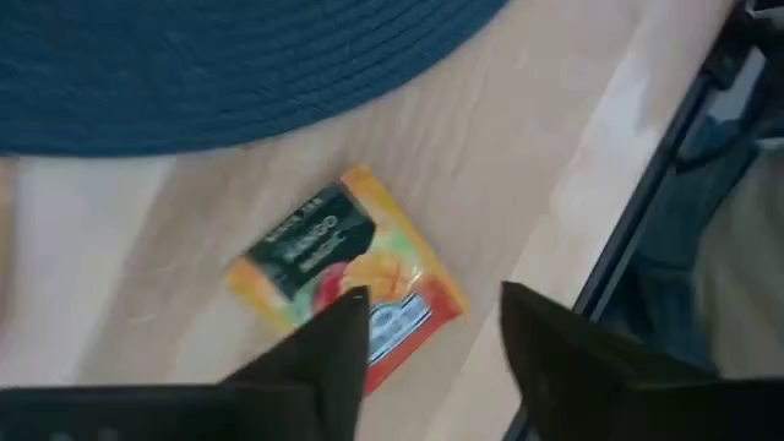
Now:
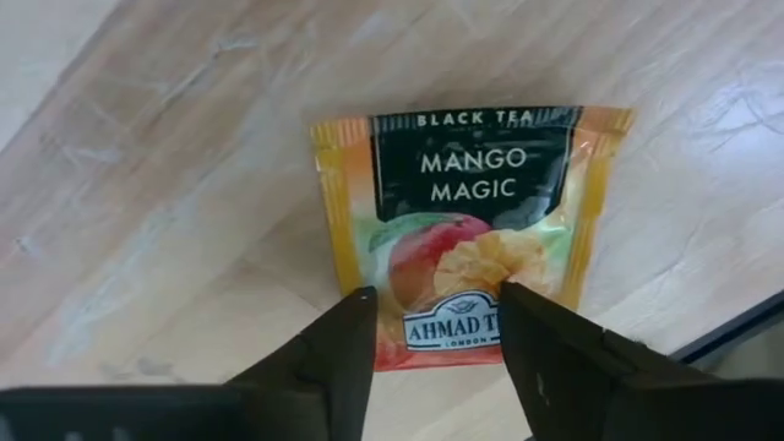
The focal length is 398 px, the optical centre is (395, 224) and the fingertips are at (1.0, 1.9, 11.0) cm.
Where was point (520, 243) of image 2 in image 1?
[375, 257]
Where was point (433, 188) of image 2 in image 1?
[300, 266]
